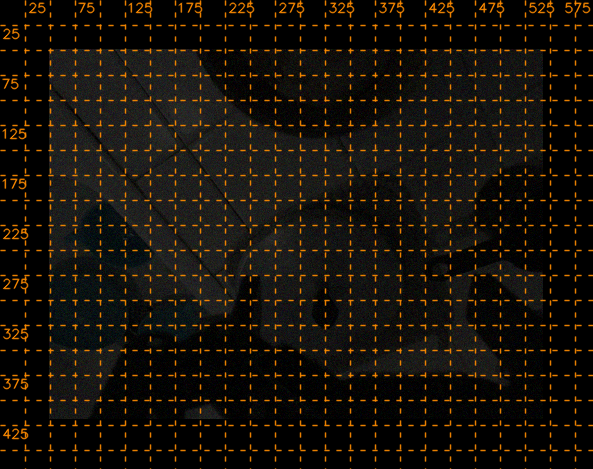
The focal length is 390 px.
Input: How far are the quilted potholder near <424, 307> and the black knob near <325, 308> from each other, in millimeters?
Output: 129 mm
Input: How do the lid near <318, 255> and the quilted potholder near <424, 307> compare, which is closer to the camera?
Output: the lid
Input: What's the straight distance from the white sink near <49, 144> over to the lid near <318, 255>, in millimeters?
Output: 237 mm
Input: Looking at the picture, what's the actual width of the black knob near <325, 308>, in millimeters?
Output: 22 mm
